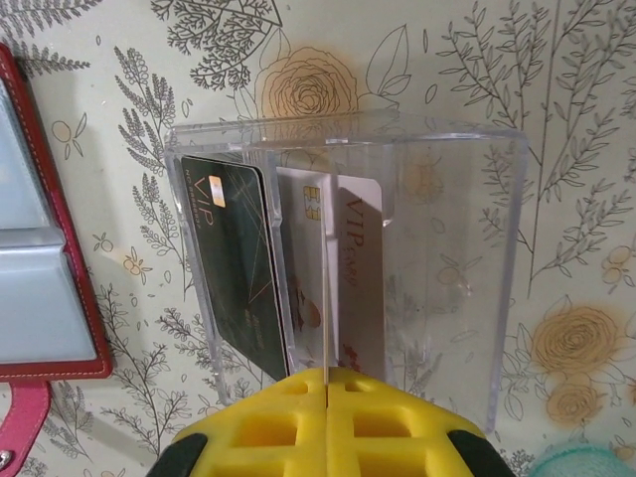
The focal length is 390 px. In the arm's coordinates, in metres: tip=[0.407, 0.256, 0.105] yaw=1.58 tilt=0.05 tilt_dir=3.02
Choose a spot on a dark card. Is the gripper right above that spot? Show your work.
Dark card: pixel (226, 193)
Where the gripper would land: (323, 304)
Error right in the picture: about -0.033 m
Error up in the picture: about 0.032 m
Picture right, in the arm's axes = (cos(yaw), sin(yaw)) = (cos(1.58), sin(1.58)) = (-0.009, 1.000)
Picture up, in the arm's axes = (-sin(yaw), cos(yaw)) = (-1.000, -0.009)
Move = error right * picture right + error up * picture up = -0.033 * (-0.009, 1.000) + 0.032 * (-1.000, -0.009) = (-0.032, -0.033) m
New position = tip + move = (0.407, 0.256) + (-0.032, -0.033) = (0.375, 0.223) m
Distance to move = sqrt((-0.032)^2 + (-0.033)^2) = 0.046 m
Lined up (within 0.02 m)? 0.046 >= 0.02, so no
